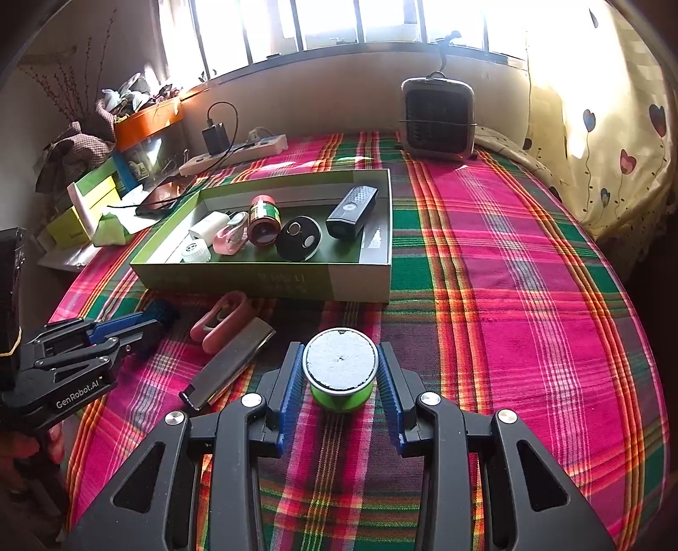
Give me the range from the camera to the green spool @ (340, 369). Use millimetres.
Maybe 108 mm.
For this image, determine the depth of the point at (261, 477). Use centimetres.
Somewhere near 10.4 cm.
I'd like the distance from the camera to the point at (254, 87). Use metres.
About 0.486 m from the camera.
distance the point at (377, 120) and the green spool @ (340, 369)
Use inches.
Looks like 22.4 in.
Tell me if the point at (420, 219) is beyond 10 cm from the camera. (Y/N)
Y.
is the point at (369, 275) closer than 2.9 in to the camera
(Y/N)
N.
